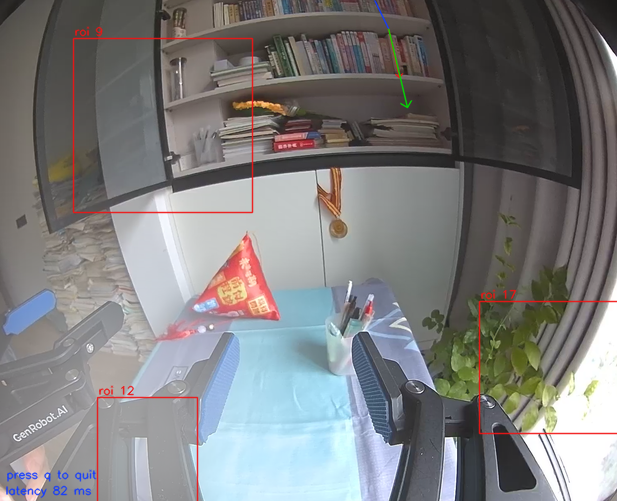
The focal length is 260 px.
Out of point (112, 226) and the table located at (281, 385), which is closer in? Closer: the table located at (281, 385)
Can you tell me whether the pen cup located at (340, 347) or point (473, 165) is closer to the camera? The pen cup located at (340, 347), I think.
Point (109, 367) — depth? It's about 1.03 m away.
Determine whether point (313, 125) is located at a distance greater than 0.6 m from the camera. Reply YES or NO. YES
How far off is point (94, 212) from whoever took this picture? It's roughly 0.45 m from the lens.
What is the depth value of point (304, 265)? The depth is 0.91 m.
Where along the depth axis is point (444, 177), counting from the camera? 0.79 m, roughly.
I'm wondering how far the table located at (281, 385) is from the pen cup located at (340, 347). approx 0.13 m
